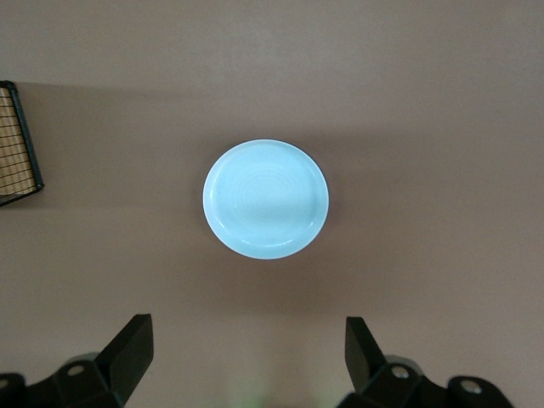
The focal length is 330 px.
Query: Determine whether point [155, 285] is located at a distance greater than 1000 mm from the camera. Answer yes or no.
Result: No.
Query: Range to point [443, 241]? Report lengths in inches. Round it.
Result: About 20 in.
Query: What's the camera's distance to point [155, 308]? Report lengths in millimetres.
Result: About 574 mm.
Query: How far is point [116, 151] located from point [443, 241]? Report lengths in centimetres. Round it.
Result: About 52 cm.
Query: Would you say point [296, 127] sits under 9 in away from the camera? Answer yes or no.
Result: No.
